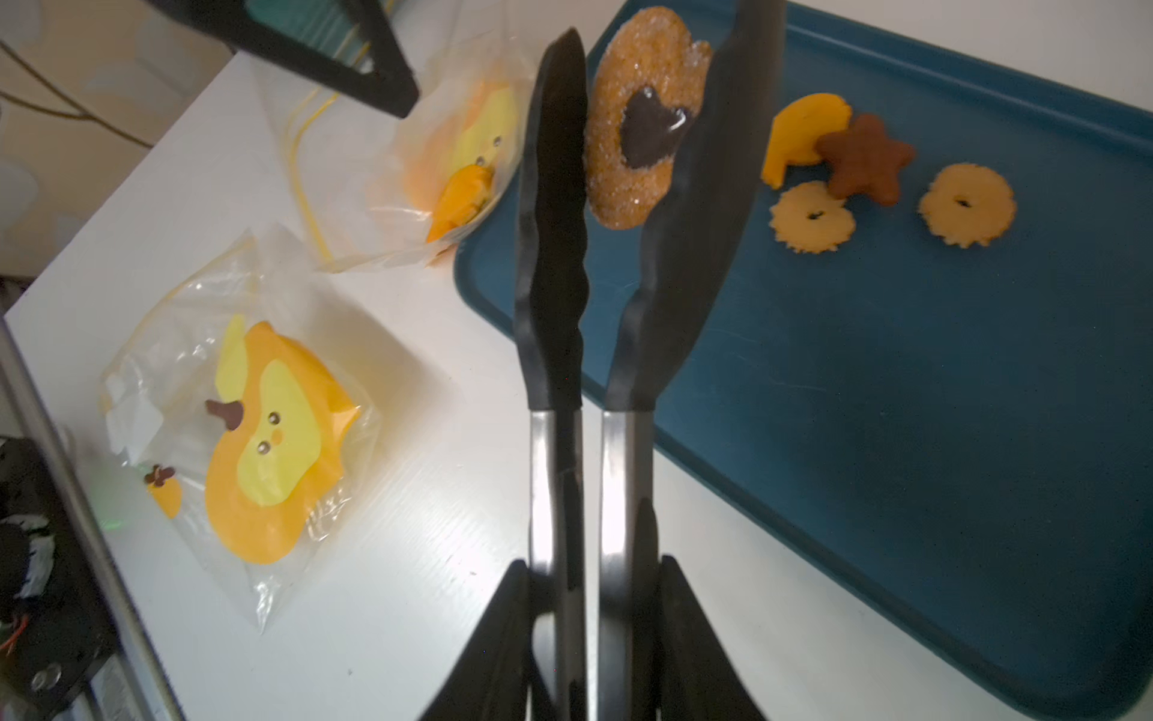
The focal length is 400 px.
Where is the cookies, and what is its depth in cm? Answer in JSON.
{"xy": [866, 163], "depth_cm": 22.0}
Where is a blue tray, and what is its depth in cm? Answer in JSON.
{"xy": [937, 468], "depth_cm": 19.6}
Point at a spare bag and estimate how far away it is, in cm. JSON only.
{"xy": [250, 437], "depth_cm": 24.9}
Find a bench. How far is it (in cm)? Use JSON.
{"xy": [405, 593], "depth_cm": 24.1}
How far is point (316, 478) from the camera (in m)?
0.240
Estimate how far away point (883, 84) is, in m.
0.248
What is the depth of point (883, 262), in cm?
22.3
